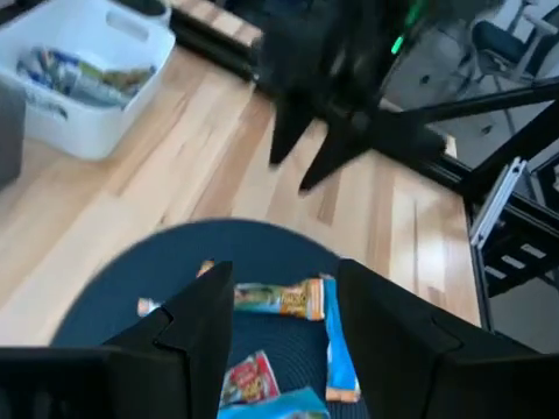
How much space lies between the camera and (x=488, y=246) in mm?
729

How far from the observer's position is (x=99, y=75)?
0.426 m

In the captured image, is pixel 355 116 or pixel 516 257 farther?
pixel 516 257

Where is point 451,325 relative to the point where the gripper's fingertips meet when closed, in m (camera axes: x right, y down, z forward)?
(0.028, 0.001, -0.041)

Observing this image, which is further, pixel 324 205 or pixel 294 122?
pixel 324 205

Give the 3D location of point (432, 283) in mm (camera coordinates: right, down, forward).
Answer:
(203, 99, 515)

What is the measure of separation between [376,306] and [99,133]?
0.373 m

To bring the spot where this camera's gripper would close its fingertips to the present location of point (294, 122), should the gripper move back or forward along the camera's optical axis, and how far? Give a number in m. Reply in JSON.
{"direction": "forward", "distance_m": 0.232}

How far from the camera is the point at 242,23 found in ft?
2.384

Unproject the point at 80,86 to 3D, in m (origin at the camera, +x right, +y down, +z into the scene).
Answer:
(-0.227, -0.140, 0.414)

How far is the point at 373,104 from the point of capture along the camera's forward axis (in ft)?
0.896

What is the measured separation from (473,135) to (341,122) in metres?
2.794

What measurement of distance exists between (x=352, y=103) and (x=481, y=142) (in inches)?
109.59

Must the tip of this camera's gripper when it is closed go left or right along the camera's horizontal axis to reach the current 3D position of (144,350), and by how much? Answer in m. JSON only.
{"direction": "left", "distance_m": 0.023}

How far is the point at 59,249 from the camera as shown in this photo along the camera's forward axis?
1.087ft

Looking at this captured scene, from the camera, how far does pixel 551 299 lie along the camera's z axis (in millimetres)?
2051

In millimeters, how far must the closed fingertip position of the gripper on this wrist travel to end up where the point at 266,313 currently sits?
283

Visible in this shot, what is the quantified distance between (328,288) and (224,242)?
0.122 m

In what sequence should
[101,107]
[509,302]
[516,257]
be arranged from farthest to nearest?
[509,302], [516,257], [101,107]

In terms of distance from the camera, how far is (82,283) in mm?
322

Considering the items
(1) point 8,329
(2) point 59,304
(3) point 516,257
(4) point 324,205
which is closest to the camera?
(1) point 8,329

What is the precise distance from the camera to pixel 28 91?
0.332m

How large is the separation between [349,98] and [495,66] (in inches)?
127.02

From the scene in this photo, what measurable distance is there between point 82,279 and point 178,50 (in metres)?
0.418

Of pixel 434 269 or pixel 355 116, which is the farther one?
pixel 434 269

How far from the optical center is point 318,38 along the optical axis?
235mm

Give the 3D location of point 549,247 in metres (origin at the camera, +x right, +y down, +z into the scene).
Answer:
(0.482, 0.068, 0.704)
